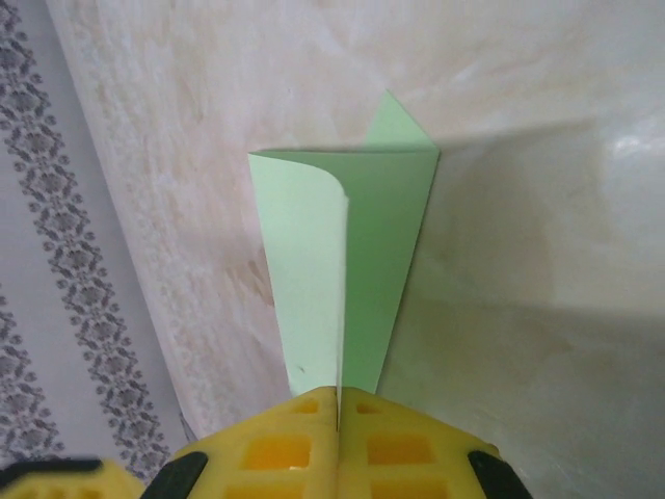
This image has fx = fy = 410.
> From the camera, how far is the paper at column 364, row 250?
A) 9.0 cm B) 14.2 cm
A
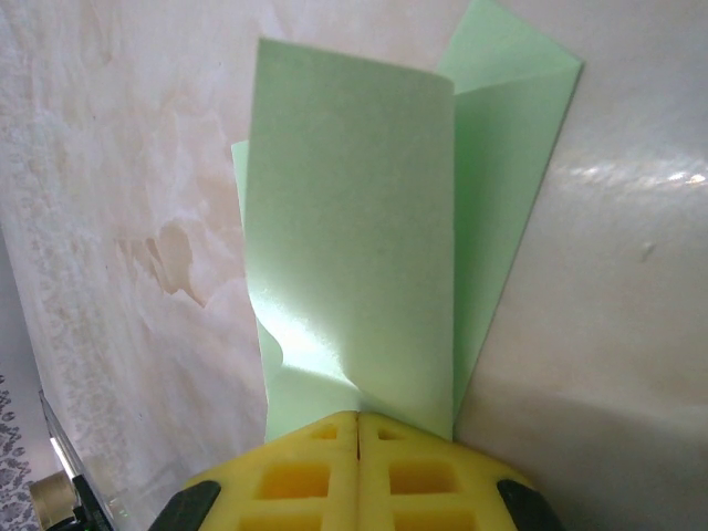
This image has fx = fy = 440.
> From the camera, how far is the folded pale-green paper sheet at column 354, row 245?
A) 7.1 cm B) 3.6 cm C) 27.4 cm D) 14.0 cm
A
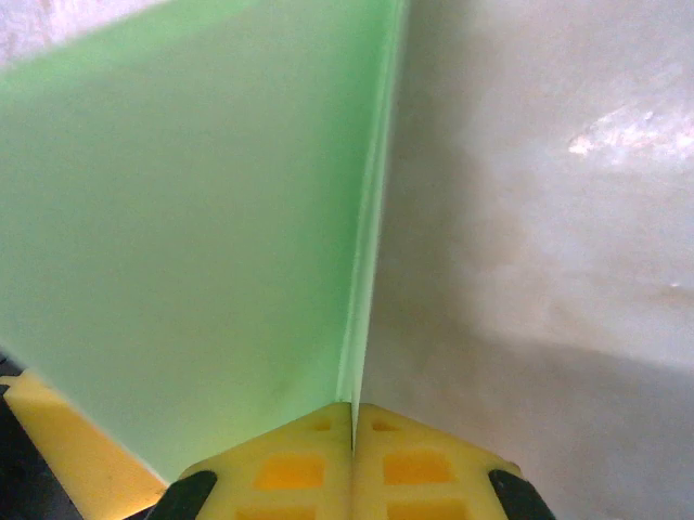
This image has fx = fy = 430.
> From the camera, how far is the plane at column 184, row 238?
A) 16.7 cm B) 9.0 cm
B
